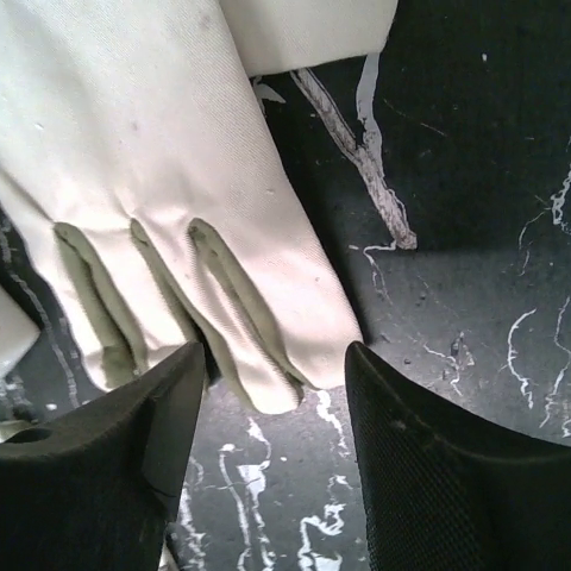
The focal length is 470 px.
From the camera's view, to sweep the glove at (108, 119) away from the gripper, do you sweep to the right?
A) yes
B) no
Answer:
B
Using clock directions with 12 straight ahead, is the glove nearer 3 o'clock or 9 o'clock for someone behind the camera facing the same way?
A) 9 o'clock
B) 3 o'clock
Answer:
A
